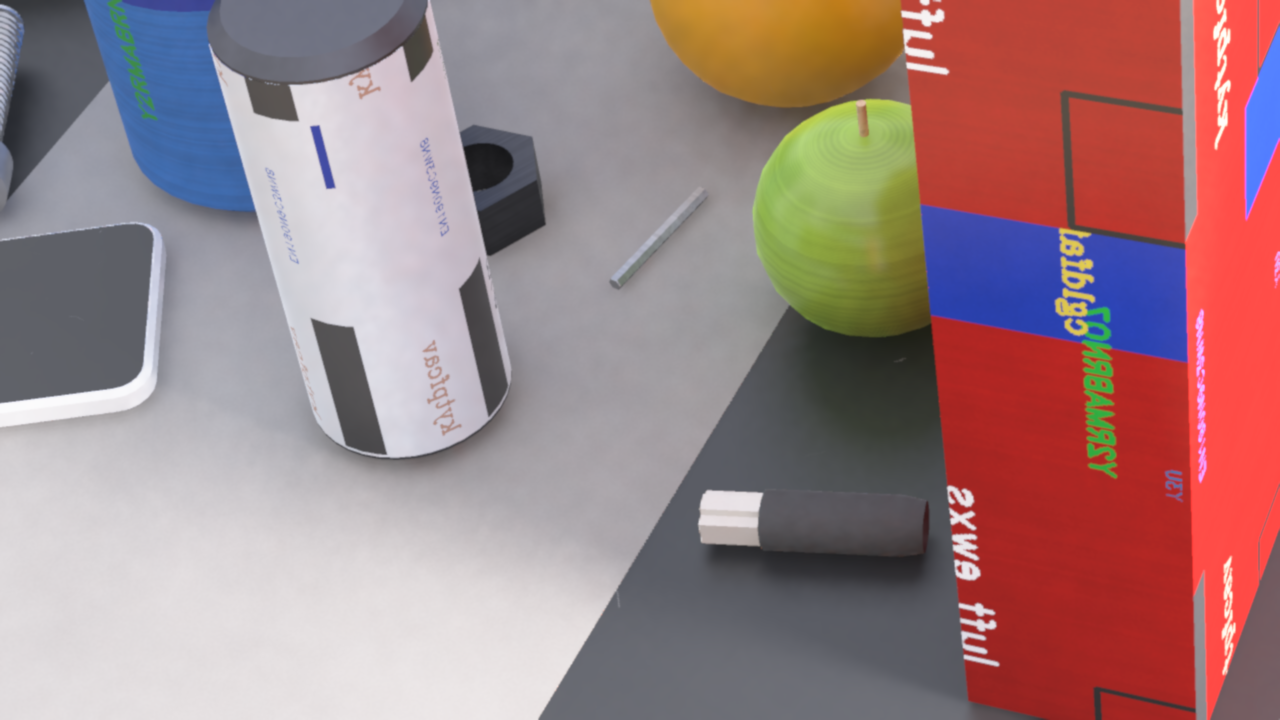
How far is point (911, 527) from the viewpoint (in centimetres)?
79.8

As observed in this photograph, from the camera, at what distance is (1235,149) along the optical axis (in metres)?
0.670

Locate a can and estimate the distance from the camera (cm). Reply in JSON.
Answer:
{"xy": [366, 217], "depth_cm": 79.1}

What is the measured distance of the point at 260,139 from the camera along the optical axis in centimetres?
78.1

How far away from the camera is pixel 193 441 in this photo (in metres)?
0.869

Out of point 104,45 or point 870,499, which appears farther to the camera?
point 104,45

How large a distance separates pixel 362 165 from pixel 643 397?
0.117 meters

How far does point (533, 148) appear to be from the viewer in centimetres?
91.0

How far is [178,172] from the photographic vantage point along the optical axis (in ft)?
3.028

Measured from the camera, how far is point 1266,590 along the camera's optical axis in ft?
2.574

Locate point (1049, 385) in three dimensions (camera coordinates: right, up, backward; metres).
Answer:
(0.085, -0.005, -0.686)

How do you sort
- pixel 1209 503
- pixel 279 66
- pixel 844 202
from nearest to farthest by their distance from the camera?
pixel 1209 503 < pixel 279 66 < pixel 844 202

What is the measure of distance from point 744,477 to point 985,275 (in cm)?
17.5

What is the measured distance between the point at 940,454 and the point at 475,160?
0.170 meters

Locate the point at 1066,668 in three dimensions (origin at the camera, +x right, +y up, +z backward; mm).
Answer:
(97, -70, -749)

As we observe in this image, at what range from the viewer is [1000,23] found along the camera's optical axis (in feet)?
2.042

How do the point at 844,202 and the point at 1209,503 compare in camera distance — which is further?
the point at 844,202

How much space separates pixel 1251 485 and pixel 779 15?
206 millimetres
